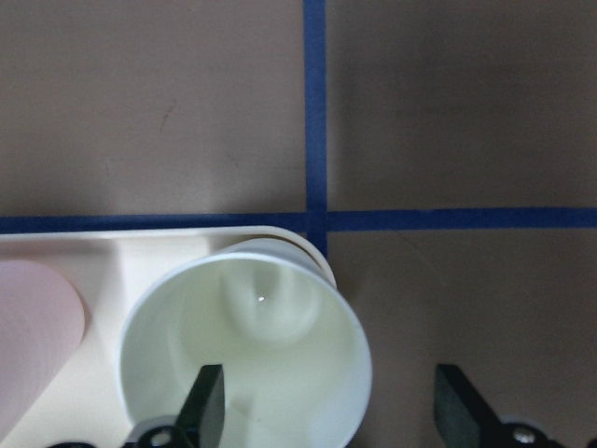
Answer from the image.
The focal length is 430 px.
Input: Who's closer to the camera, the surface at (98,320) or the surface at (181,357)?
Output: surface at (181,357)
Input: Estimate the distance from the camera to the surface at (338,136). [cm] Number only.
Output: 20.3
Input: How far is the surface at (77,402) from me, looking through this camera? [cm] Number only.
Output: 22.3
Input: Let me know the depth of the surface at (582,33). [cm] Number only.
Output: 19.4
Input: Depth to the surface at (74,65), please. [cm] Number only.
Output: 19.9
Input: What's the distance to the surface at (35,216) from the camera position? [cm] Number only.
Output: 21.1
Input: Straight-line distance, the surface at (74,65) to the surface at (181,357)? [cm] Number only.
Output: 14.1
